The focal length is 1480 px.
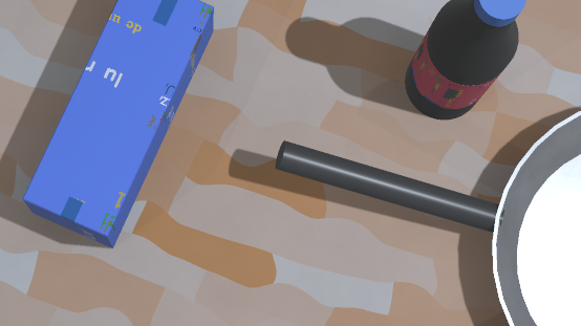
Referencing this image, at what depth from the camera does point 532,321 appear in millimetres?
1115

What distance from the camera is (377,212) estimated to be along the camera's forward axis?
113.2 centimetres

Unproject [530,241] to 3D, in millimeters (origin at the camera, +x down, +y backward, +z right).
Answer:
(60, -1130, 183)

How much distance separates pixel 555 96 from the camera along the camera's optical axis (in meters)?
1.156

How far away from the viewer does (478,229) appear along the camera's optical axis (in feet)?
3.720

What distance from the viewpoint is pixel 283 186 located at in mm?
1131

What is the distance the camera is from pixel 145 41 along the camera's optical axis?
1.073 metres

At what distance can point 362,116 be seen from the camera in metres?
1.144

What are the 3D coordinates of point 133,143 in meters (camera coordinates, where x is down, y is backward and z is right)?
(-0.014, -1.059, -0.112)

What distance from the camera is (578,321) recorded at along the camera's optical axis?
44.15 inches

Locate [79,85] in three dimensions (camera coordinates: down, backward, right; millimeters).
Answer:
(-56, -1064, -152)

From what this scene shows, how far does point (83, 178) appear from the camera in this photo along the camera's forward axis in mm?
1052

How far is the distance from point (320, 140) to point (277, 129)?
3.4 centimetres
